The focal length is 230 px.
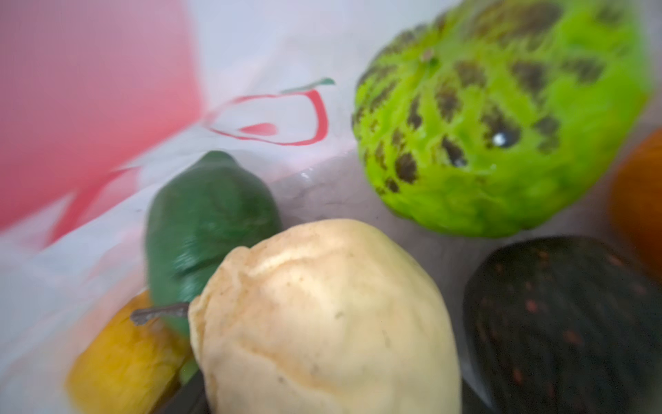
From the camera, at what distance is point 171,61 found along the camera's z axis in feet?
0.70

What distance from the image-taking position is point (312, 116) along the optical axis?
0.15 m

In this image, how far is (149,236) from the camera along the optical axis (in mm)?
101

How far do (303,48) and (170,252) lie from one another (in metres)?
0.15

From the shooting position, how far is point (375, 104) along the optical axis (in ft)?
0.24

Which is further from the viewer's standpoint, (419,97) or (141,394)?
(141,394)

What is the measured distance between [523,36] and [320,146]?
0.11m

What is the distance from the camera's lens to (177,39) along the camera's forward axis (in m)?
0.21

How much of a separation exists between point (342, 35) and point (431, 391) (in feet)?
0.58

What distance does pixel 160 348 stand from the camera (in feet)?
0.40

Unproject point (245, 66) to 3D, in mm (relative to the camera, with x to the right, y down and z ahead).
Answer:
(-62, -101, 179)

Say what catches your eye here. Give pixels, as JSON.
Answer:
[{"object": "cream-white fruit", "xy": [322, 315]}]

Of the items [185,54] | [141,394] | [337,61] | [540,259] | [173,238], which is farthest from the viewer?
[185,54]

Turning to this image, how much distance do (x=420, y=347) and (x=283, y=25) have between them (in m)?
0.20

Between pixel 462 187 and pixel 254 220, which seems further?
pixel 254 220

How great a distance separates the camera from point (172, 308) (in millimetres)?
86

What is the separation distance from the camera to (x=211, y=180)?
0.334 ft

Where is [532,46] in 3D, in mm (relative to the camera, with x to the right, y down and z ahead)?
(43, -31, 48)
